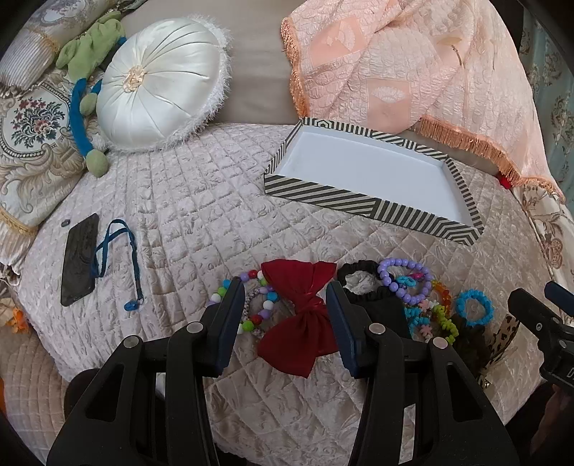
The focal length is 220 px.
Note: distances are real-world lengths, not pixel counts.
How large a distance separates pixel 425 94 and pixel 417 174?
0.20 meters

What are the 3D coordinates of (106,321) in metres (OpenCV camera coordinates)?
(-0.203, 0.099, 0.178)

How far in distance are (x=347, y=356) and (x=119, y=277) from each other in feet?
0.88

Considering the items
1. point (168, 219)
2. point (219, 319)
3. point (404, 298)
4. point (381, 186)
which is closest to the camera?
point (219, 319)

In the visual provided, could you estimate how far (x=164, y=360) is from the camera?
0.207ft

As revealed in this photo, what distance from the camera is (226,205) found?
29.7 centimetres

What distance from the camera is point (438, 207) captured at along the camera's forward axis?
299mm

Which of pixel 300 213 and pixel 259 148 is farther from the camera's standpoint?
pixel 259 148

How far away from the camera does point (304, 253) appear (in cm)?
24.4

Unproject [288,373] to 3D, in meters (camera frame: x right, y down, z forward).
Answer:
(0.003, 0.106, 0.146)

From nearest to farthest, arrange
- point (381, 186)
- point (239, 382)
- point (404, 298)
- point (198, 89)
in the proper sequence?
point (239, 382) < point (404, 298) < point (381, 186) < point (198, 89)

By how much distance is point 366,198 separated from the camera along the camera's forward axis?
25.5 cm

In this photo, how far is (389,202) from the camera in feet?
0.81

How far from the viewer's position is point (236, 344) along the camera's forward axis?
17.7cm

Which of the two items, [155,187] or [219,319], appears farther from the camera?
[155,187]

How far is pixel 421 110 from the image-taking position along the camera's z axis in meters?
0.36

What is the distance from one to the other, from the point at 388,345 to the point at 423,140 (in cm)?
55.1

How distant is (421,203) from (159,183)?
0.44 meters

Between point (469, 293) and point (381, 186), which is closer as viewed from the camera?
point (469, 293)

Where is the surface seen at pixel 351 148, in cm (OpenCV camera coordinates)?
(13.3, -17.0, 39.8)

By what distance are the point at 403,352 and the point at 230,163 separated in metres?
0.37

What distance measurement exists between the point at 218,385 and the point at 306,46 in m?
0.59

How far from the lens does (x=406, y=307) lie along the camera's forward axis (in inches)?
7.24
